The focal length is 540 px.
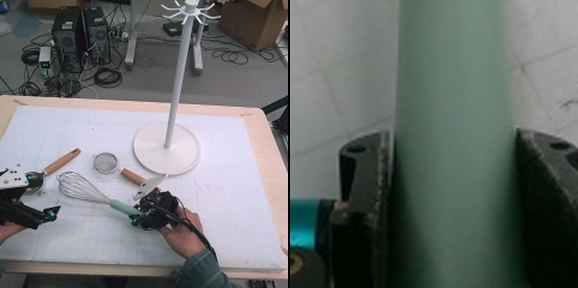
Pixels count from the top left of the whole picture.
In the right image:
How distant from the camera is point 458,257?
7.6 centimetres

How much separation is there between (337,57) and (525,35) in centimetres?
5.0

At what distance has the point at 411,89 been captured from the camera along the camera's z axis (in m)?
0.092

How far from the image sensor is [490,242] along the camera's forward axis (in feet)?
0.257

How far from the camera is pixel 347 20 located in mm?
145

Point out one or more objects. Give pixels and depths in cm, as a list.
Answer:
- handle (456,109): 8.6 cm

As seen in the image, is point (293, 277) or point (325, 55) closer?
point (293, 277)

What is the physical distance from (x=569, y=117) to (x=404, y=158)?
0.063 meters

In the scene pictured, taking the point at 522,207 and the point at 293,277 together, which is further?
the point at 522,207

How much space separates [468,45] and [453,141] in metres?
0.018

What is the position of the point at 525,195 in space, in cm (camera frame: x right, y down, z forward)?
(1.4, 0.8, 8.5)

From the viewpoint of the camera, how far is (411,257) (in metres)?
0.079

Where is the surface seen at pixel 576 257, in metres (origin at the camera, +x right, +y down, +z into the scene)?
(0.018, 0.014, 0.069)

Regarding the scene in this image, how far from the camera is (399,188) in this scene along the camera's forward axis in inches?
3.36

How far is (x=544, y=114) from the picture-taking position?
0.449 feet

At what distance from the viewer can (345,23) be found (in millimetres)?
144

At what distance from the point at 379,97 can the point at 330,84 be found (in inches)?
0.53
